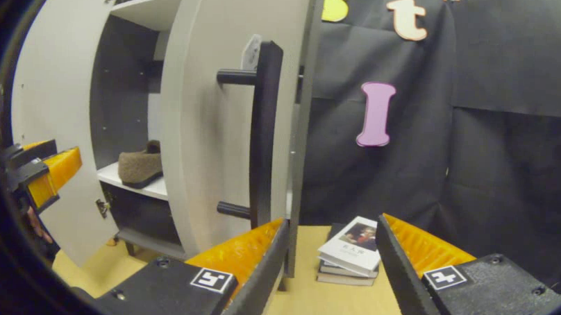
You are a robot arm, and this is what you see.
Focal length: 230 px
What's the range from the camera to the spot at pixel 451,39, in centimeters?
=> 74.2 centimeters
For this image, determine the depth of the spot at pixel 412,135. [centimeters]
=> 99.8 centimeters
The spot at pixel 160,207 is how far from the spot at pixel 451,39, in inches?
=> 60.8 inches
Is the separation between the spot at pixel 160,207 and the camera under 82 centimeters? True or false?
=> true
